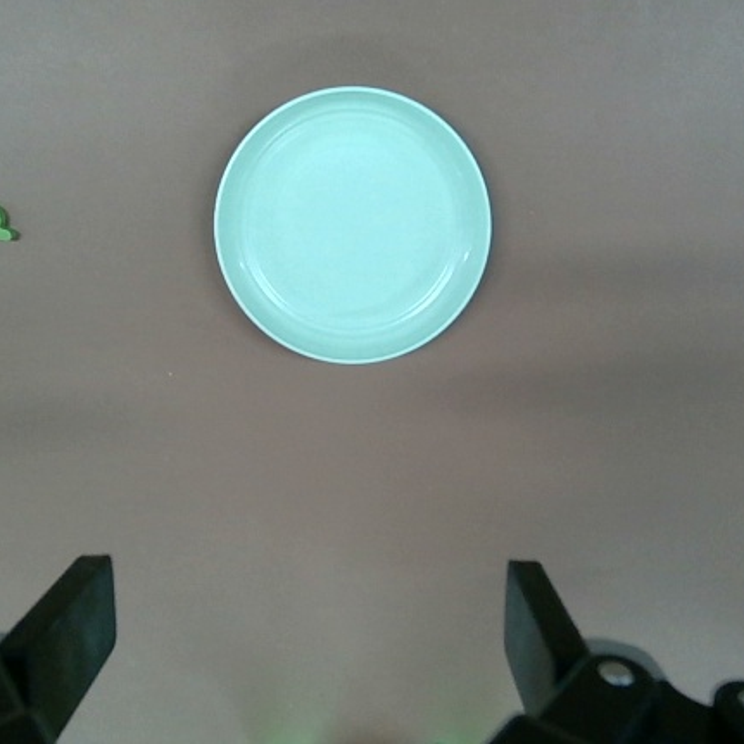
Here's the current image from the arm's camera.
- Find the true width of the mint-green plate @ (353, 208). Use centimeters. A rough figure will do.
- 20 centimeters.
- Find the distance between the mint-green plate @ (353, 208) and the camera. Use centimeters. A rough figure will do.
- 49 centimeters.
